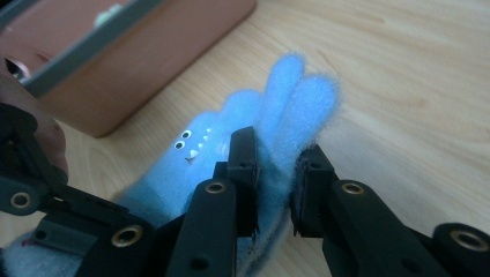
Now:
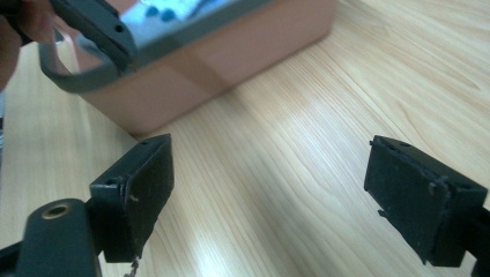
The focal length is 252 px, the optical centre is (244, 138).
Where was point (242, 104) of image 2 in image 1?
[186, 87]
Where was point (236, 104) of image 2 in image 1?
[182, 89]
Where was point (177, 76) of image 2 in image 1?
[116, 73]
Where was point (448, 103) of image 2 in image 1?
[361, 39]
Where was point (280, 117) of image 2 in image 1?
[219, 89]
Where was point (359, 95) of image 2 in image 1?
[285, 53]
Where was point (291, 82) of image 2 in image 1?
[226, 58]
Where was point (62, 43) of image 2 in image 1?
[21, 72]
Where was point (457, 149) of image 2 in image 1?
[370, 76]
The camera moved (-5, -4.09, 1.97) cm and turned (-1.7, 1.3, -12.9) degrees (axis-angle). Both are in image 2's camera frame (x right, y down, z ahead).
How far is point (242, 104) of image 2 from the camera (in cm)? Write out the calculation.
Match in image 1: (186, 87)
Lens distortion: small
Without the rotation = (186, 87) rotated by (1.7, -1.3, 12.9) degrees = (193, 66)
Parallax in x = 193 − 242 = -49 px
Pixels from centre = 193 − 244 = -51 px
Depth = (focal length × move right − pixels from centre × move ahead) / parallax = (252 × (-5) − (-51) × 1.97) / (-49) = (-1260 − (-100.47)) / (-49) = -1159.53 / (-49) = 23.7 cm
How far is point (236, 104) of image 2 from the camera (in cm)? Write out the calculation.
Match in image 1: (182, 89)
Lens distortion: small
Without the rotation = (182, 89) rotated by (1.7, -1.3, 12.9) degrees = (189, 68)
Parallax in x = 189 − 236 = -47 px
Pixels from centre = 189 − 244 = -55 px
Depth = (focal length × move right − pixels from centre × move ahead) / parallax = (252 × (-5) − (-55) × 1.97) / (-47) = (-1260 − (-108.35)) / (-47) = -1151.65 / (-47) = 24.5 cm
